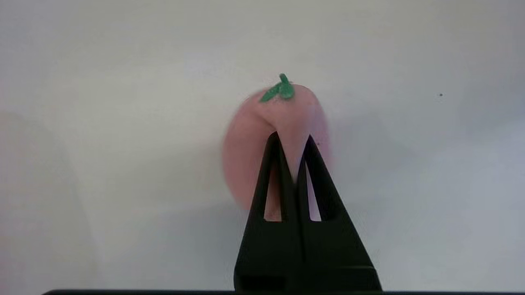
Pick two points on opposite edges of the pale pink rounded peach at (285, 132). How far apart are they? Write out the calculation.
Real size ≈ 7.1 cm
Endpoints: (223, 166), (323, 113)
Size in the image = √((323 − 223)² + (166 − 113)²) = 113 px
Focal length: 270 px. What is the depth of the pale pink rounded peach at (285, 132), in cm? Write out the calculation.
Distance = focal length × real size / size in the image = 270 × 7.1 / 113 = 17.0 cm
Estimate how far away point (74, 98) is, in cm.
14.7
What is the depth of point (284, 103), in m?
0.149
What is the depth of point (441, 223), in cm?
18.1
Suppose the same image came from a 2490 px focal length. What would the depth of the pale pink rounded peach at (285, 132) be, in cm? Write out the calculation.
Distance = focal length × real size / size in the image = 2490 × 7.1 / 113 = 156.5 cm
